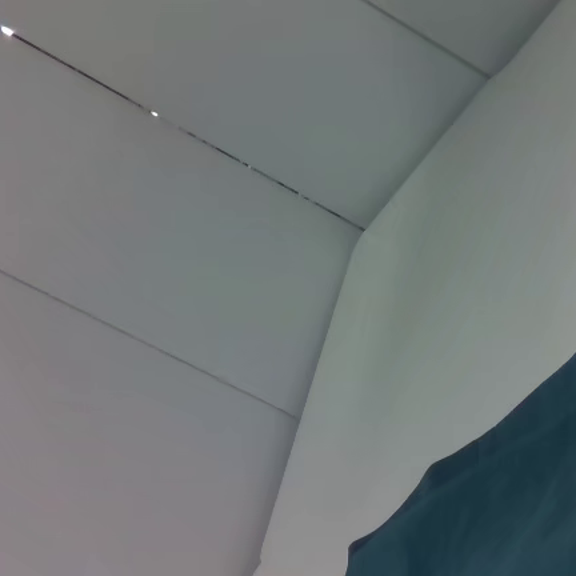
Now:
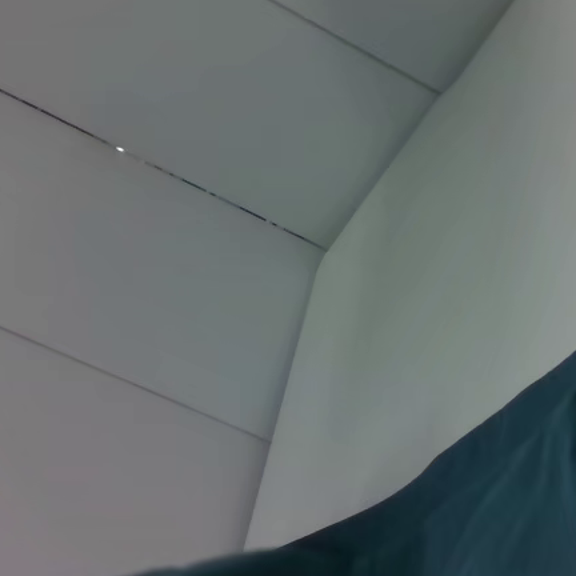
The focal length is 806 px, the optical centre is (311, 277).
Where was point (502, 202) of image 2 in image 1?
[553, 193]
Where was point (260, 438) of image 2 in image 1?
[290, 414]
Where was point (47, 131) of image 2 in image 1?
[90, 97]
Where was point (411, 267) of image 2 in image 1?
[452, 253]
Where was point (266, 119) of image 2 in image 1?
[309, 95]
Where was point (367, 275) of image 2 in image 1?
[405, 258]
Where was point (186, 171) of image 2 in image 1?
[225, 143]
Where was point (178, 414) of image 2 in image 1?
[209, 386]
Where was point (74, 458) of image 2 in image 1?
[106, 424]
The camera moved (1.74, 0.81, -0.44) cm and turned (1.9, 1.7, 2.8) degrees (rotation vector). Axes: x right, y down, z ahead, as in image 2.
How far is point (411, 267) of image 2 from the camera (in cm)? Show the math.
Same point in image 1: (452, 253)
Lens distortion: small
Without the rotation = (452, 253) rotated by (-1.9, -1.7, -2.8) degrees = (427, 274)
Shift in x = 427 − 411 = 16 px
Pixels from centre = 427 − 311 = 116 px
Depth = (focal length × move right − pixels from centre × move ahead) ÷ shift = (806 × 1.74 − 116 × (-0.44)) ÷ 16 = (1402.44 − (-51.04)) ÷ 16 = 1453.48 ÷ 16 = 90.8 cm
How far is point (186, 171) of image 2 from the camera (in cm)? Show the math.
Same point in image 1: (225, 143)
Lens distortion: small
Without the rotation = (225, 143) rotated by (-1.9, -1.7, -2.8) degrees = (195, 175)
Shift in x = 195 − 186 = 9 px, too small to triangulate
Depth ≈ 131.0 cm
